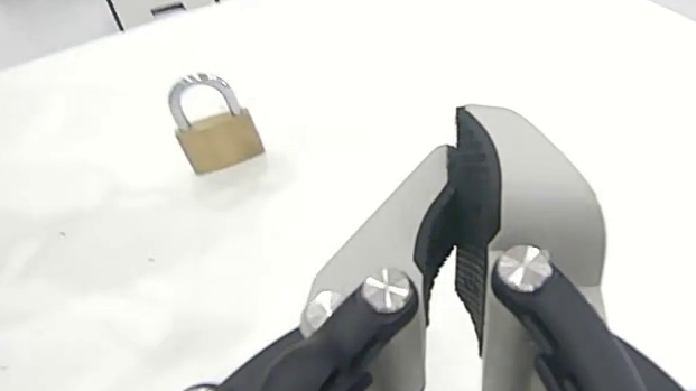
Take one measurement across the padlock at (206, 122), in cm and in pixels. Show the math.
Real size ≈ 4.3 cm
Edge pixels: (176, 134), (242, 108)
Apparent size = √((242 − 176)² + (134 − 108)²) = 71 px
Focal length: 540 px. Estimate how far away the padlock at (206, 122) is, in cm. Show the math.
Distance = focal length × real size ÷ apparent size = 540 × 4.3 ÷ 71 = 32.7 cm
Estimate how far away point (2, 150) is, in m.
0.39
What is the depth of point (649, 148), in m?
0.30
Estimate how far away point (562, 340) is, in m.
0.08
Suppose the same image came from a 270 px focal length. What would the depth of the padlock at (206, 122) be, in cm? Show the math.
Distance = focal length × real size ÷ apparent size = 270 × 4.3 ÷ 71 = 16.4 cm
